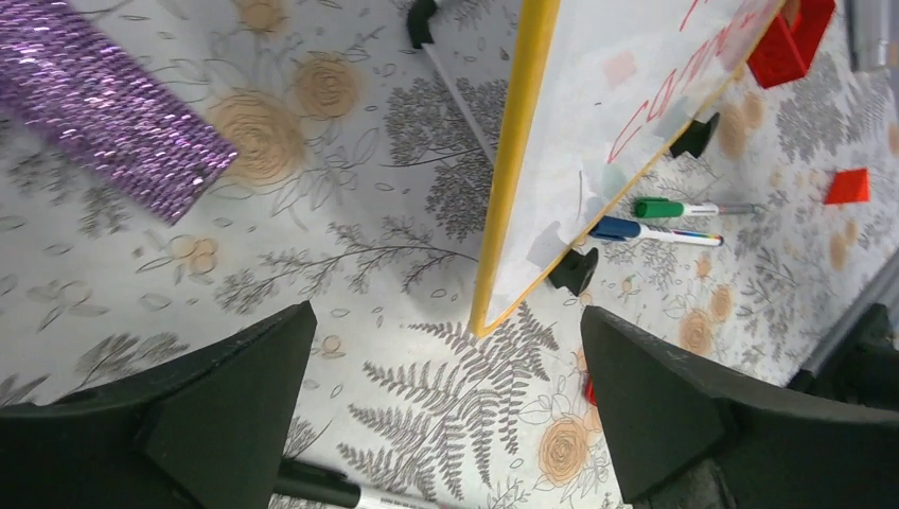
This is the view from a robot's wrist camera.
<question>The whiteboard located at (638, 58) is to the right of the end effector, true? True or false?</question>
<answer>true</answer>
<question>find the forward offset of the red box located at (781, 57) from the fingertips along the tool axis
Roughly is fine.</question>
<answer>about 28 centimeters</answer>
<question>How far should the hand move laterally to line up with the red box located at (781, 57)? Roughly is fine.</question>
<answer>27 centimeters to the right</answer>
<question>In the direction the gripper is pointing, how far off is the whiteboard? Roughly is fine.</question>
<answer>about 6 centimeters</answer>
